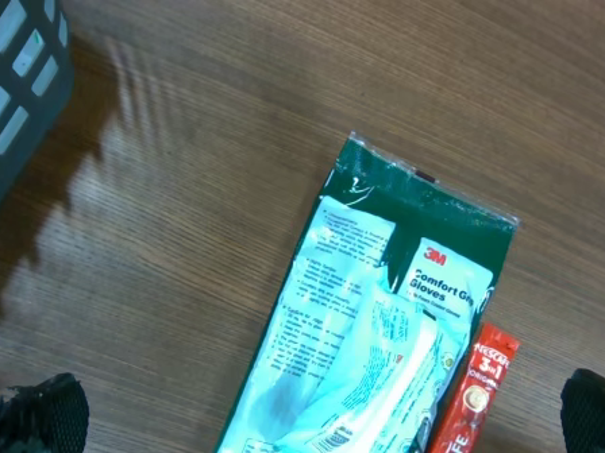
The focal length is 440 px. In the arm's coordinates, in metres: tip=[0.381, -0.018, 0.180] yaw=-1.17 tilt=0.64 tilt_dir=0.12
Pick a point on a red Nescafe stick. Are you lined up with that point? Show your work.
Red Nescafe stick: at (493, 351)
Where the gripper would land if it went straight down: (275, 342)
Offset right in the picture ≈ 0.151 m
Offset up in the picture ≈ -0.008 m
Picture right, in the arm's axes = (cos(yaw), sin(yaw)) = (cos(-1.17), sin(-1.17)) = (0.390, -0.921)
Picture up, in the arm's axes = (-sin(yaw), cos(yaw)) = (0.921, 0.390)
Move = offset right × picture right + offset up × picture up = 0.151 × (0.390, -0.921) + (-0.008) × (0.921, 0.390) = (0.052, -0.142) m
Goal = tip + move = (0.381, -0.018) + (0.052, -0.142) = (0.433, -0.160) m
Length of the move = √(0.052² + (-0.142)²) = 0.151 m
Lined up (within 0.02 m)? 0.151 ≥ 0.02, so no
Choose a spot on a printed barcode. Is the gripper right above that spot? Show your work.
Printed barcode: at (335, 440)
Where the gripper would land if it went straight down: (275, 342)
Offset right in the picture ≈ 0.032 m
Offset up in the picture ≈ -0.052 m
Picture right, in the arm's axes = (cos(yaw), sin(yaw)) = (cos(-1.17), sin(-1.17)) = (0.390, -0.921)
Picture up, in the arm's axes = (-sin(yaw), cos(yaw)) = (0.921, 0.390)
Move = offset right × picture right + offset up × picture up = 0.032 × (0.390, -0.921) + (-0.052) × (0.921, 0.390) = (-0.035, -0.050) m
Goal = tip + move = (0.381, -0.018) + (-0.035, -0.050) = (0.346, -0.068) m
Length of the move = √((-0.035)² + (-0.050)²) = 0.061 m
Lined up (within 0.02 m)? 0.061 ≥ 0.02, so no
